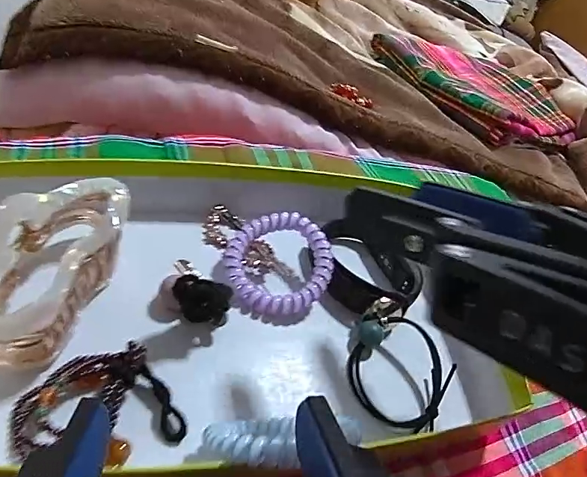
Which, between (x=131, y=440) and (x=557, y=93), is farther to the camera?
(x=557, y=93)

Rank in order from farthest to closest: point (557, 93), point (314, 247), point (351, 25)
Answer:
point (557, 93) → point (351, 25) → point (314, 247)

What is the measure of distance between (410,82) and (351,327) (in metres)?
0.56

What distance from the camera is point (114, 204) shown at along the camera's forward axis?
0.598 ft

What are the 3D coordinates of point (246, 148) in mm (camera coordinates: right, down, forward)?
(-30, -61, 306)

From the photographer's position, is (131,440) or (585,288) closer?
(585,288)

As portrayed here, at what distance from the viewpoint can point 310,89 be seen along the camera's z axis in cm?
44.3

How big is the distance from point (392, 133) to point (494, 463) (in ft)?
1.15

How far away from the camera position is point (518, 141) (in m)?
0.64

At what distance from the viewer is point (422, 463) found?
184 mm

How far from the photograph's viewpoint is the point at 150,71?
1.273ft

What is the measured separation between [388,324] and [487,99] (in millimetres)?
524

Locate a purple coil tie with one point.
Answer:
(278, 265)

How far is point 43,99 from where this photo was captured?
38.6 centimetres

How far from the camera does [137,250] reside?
218 millimetres

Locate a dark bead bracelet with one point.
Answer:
(72, 396)

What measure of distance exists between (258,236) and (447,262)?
0.14 m

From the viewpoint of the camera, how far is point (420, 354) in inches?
8.97

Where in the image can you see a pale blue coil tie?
(267, 441)

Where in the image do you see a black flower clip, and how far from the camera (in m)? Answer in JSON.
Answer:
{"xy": [200, 299], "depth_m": 0.178}

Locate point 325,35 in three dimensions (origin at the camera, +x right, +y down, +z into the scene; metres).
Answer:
(0.059, -0.303, 0.644)
